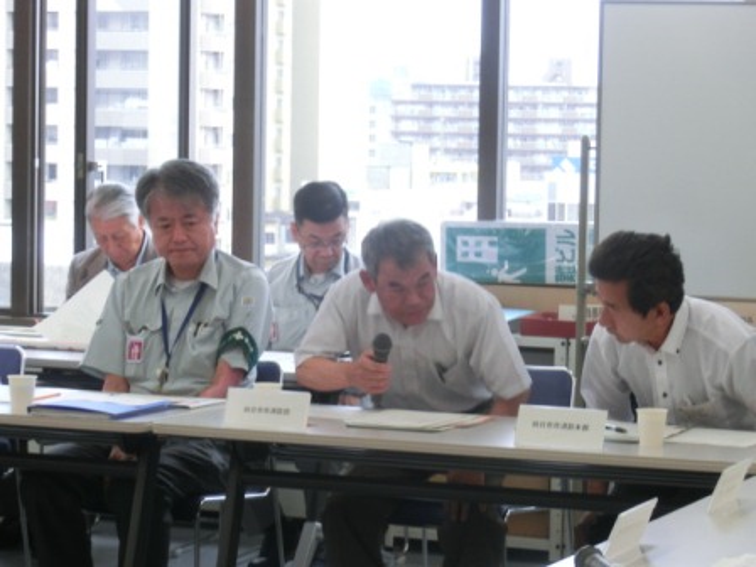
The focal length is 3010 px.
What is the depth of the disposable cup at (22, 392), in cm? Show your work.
Endpoints: (22, 374), (22, 414)
True size ≈ 9.9 cm
Size in the image = 414 - 374 = 40 px
Depth = focal length * true size / size in the image = 3010 * 9.9 / 40 = 745.0 cm
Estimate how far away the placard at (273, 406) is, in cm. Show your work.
Endpoints: (225, 406), (309, 412)
True size ≈ 20.0 cm
Size in the image = sqrt((309 - 225)^2 + (412 - 406)^2) = 84 px
Depth = focal length * true size / size in the image = 3010 * 20.0 / 84 = 716.7 cm
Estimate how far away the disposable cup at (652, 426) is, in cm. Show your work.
Endpoints: (652, 407), (652, 449)
True size ≈ 9.8 cm
Size in the image = 449 - 407 = 42 px
Depth = focal length * true size / size in the image = 3010 * 9.8 / 42 = 702.3 cm
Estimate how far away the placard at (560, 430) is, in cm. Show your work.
Endpoints: (515, 425), (604, 432)
True size ≈ 20.5 cm
Size in the image = sqrt((604 - 515)^2 + (432 - 425)^2) = 89 px
Depth = focal length * true size / size in the image = 3010 * 20.5 / 89 = 693.3 cm
